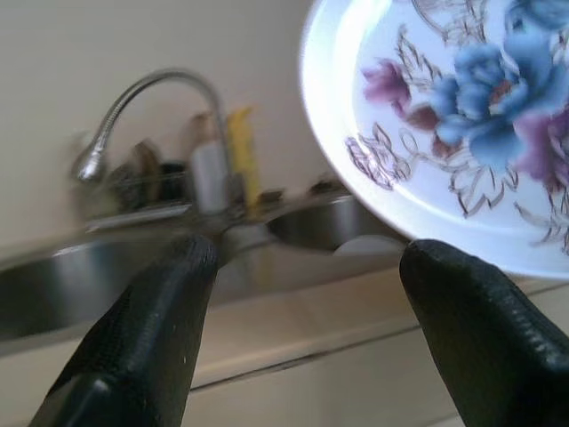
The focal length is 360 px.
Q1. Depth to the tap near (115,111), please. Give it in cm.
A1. 49.3 cm or so.

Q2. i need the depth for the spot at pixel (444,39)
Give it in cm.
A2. 18.1 cm.

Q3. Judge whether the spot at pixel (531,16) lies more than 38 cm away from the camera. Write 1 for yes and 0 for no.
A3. 0

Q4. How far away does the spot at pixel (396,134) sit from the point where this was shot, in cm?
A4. Roughly 18.9 cm from the viewpoint.

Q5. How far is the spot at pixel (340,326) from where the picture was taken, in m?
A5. About 0.215 m.

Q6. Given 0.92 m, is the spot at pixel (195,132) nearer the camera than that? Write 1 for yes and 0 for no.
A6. 1

